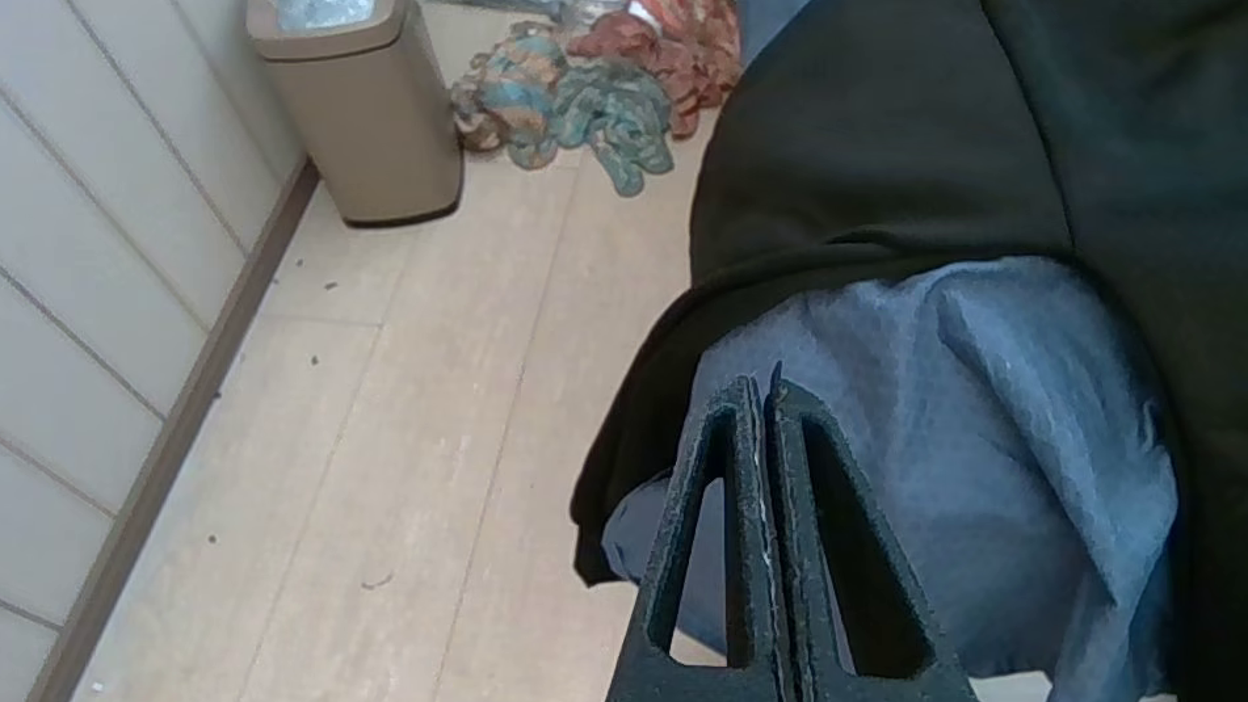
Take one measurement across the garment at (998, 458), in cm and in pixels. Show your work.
Actual size ≈ 19.7 cm
Opposite edges: (836, 291), (1162, 626)
Size in pixels = √((1162 - 836)² + (626 - 291)²) = 467 px
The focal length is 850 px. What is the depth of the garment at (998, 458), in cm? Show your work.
Depth = focal length × actual size / size in pixels = 850 × 19.7 / 467 = 35.9 cm
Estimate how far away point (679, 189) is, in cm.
123.9
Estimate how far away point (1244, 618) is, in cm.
33.1
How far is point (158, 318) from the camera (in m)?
0.984
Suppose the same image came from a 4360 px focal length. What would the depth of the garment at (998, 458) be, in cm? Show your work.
Depth = focal length × actual size / size in pixels = 4360 × 19.7 / 467 = 183.9 cm
